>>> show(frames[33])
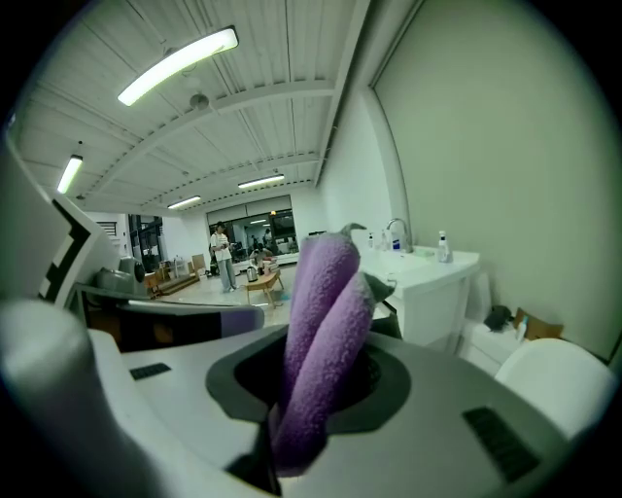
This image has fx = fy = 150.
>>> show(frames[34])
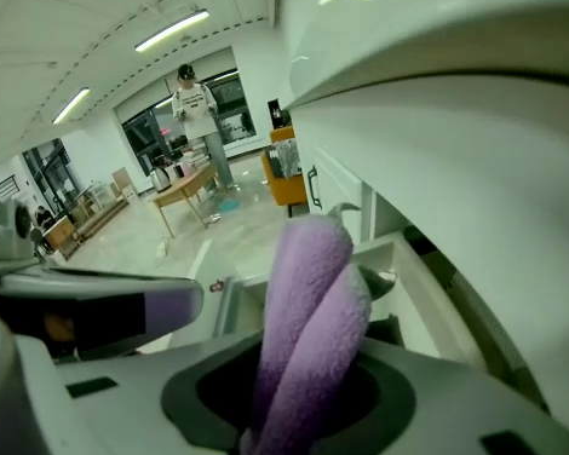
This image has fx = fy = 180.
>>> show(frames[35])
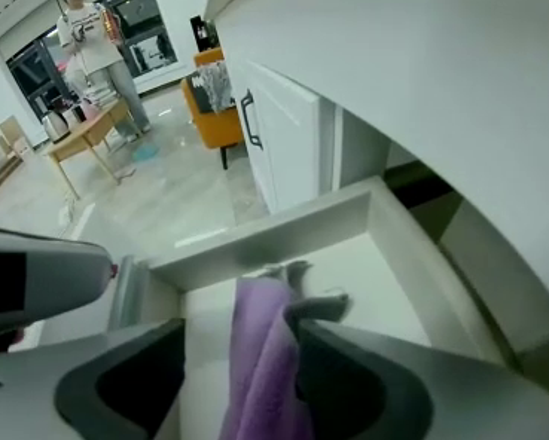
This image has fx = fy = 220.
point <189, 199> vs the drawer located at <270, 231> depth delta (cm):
93
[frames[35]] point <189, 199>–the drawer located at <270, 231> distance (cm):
103
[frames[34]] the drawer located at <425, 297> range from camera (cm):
15
